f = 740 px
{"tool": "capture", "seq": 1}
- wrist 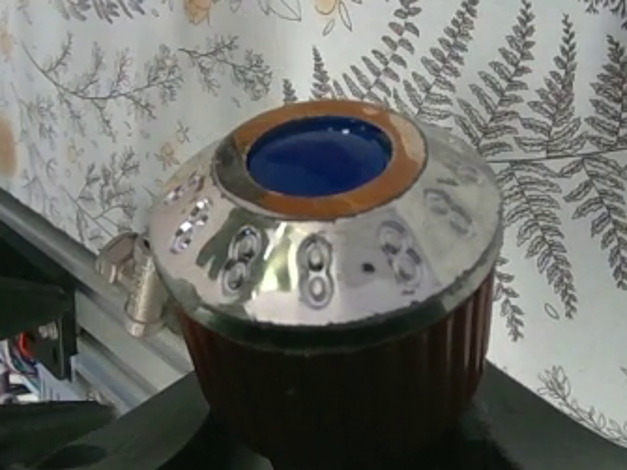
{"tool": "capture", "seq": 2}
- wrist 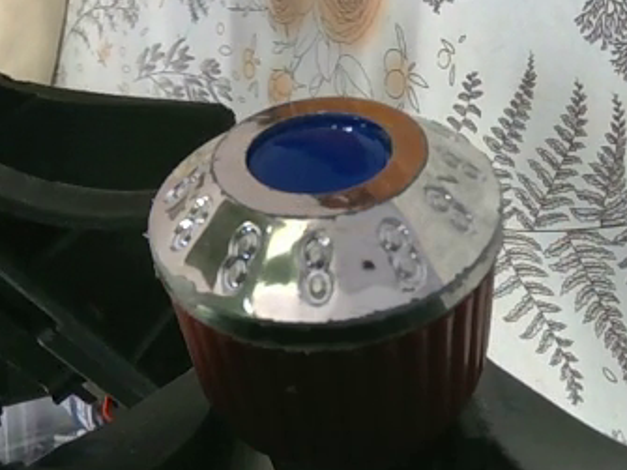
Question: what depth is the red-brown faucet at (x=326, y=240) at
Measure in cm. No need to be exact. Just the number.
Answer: 7

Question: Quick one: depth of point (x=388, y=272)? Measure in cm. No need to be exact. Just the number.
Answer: 6

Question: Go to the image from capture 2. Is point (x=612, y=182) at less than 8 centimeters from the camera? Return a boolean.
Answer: false

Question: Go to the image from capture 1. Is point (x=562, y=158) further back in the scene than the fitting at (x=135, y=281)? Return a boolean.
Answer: false

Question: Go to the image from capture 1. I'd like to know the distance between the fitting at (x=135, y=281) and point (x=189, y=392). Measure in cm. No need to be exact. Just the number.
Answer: 25

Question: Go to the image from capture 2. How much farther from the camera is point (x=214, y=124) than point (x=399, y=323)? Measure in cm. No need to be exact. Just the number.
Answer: 22

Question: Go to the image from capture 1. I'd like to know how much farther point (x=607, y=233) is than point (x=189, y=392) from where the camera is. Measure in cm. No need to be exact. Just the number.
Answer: 8

